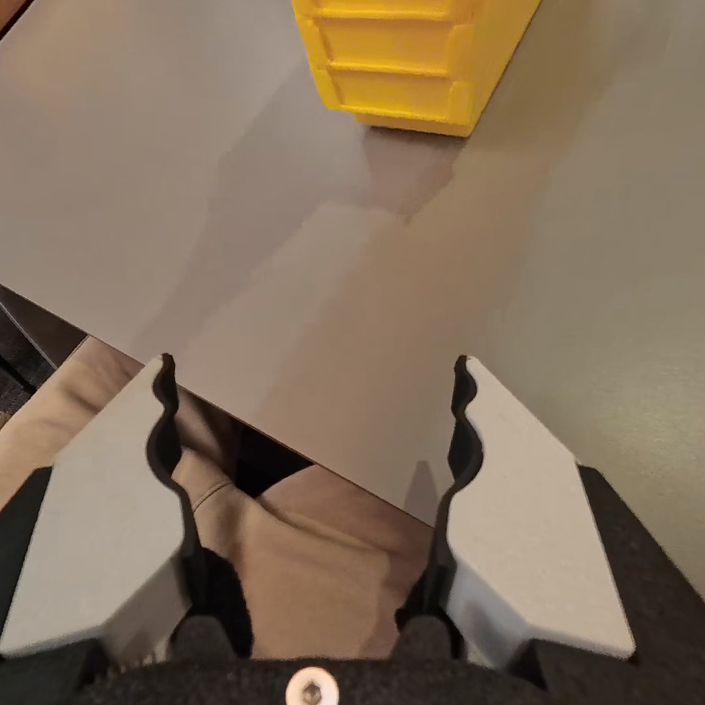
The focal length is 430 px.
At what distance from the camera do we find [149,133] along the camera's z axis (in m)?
0.412

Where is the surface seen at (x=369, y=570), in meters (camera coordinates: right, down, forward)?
(0.009, 0.126, 0.238)

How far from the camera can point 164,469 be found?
0.092 meters

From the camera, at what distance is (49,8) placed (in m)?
0.637

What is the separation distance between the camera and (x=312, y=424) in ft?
0.761

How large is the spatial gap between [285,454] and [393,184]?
0.192 m

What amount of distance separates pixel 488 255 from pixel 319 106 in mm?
196

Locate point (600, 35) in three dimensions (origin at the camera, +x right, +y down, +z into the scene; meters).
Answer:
(0.148, -0.188, 0.298)

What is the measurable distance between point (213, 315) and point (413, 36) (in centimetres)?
18.5

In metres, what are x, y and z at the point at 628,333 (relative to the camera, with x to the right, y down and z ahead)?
(0.124, -0.007, 0.209)

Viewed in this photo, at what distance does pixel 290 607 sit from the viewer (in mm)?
235

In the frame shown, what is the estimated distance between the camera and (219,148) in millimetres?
369

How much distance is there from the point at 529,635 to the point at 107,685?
54mm

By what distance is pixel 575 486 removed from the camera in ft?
0.274

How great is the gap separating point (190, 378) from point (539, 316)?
203 millimetres

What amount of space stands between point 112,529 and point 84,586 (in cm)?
1.1

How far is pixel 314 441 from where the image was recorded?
0.743ft

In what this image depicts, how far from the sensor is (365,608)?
0.746ft
